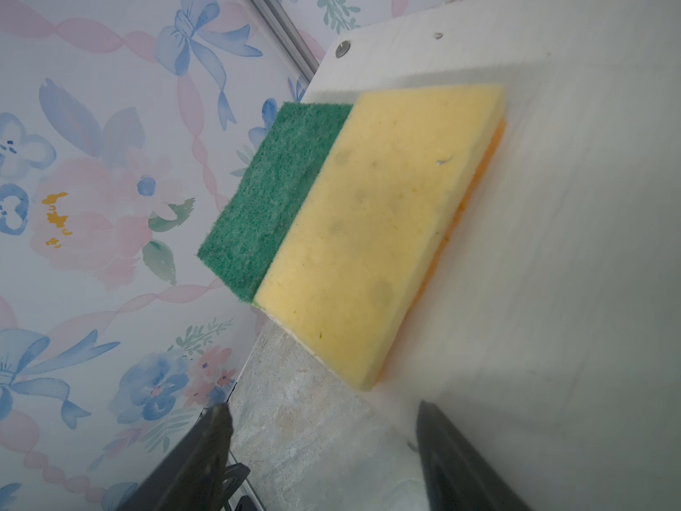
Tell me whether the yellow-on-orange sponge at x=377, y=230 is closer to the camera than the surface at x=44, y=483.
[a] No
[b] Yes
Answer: [b]
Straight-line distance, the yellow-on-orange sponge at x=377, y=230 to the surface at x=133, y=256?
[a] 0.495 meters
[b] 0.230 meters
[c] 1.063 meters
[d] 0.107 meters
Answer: [a]
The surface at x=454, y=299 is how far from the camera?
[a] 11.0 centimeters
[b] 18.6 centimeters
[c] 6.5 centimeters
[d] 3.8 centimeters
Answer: [a]
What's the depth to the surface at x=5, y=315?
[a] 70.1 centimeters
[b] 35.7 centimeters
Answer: [b]
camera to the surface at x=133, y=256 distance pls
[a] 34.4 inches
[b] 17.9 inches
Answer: [b]
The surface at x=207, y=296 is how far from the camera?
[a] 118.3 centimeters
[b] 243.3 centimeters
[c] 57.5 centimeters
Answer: [c]
